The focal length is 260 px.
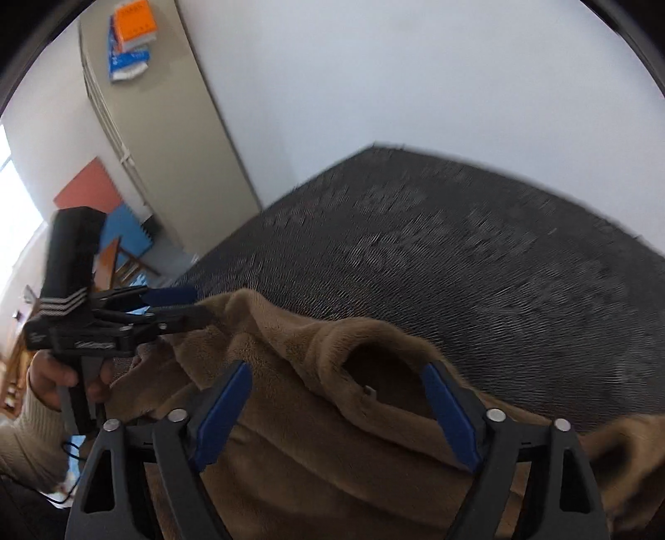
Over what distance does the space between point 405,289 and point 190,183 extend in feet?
3.57

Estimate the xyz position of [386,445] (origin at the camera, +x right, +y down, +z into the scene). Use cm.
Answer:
(3.3, 10.2, 14.2)

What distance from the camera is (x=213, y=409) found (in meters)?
0.07

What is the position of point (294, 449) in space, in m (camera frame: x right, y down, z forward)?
(-0.028, 0.109, 0.148)

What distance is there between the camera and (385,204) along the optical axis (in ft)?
1.16

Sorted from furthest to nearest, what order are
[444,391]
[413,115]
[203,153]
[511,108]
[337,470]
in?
[203,153], [413,115], [511,108], [337,470], [444,391]

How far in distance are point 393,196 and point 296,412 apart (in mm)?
324

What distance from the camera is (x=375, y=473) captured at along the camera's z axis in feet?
0.43

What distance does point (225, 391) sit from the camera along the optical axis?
87 mm

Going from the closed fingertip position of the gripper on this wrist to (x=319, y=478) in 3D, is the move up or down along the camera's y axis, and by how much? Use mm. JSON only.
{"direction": "down", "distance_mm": 96}

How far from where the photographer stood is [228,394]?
88mm

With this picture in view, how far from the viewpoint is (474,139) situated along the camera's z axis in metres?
0.37

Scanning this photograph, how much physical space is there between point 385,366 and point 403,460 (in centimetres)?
7.5

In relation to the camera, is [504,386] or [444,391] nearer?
[444,391]

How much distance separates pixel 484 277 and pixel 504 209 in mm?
148

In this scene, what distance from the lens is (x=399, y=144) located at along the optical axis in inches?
19.39

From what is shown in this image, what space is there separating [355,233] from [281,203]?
18.0cm

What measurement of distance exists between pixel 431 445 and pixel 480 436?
8.3cm

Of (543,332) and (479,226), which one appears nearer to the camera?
(543,332)

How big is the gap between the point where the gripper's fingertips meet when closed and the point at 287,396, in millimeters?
66

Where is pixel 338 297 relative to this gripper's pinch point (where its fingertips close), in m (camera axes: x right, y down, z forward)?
(0.002, -0.028, 0.138)

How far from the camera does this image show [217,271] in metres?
0.35

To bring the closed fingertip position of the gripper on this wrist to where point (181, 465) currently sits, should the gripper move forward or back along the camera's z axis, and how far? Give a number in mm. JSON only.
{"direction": "back", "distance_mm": 82}

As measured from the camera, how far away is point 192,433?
62 millimetres

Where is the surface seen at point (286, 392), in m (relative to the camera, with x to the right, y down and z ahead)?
(-0.035, 0.074, 0.170)

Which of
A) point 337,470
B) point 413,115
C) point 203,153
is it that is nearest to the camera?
point 337,470

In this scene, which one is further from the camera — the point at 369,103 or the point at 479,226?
the point at 369,103
